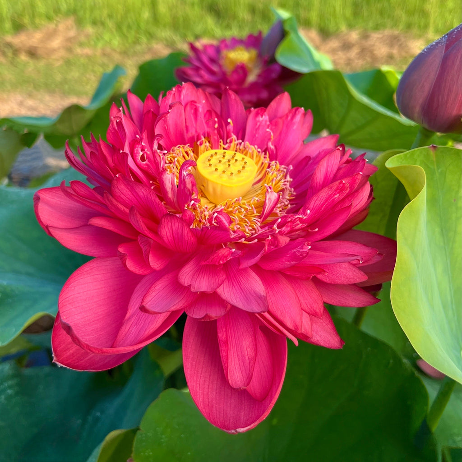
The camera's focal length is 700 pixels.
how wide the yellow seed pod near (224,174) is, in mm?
32 millimetres
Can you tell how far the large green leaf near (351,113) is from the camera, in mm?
498 millimetres
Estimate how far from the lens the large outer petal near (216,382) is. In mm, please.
321 millimetres
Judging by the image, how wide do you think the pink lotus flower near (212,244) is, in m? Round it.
0.16 metres
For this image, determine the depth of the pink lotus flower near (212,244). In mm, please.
328 millimetres
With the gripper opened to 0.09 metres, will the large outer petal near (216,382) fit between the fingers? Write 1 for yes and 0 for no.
1
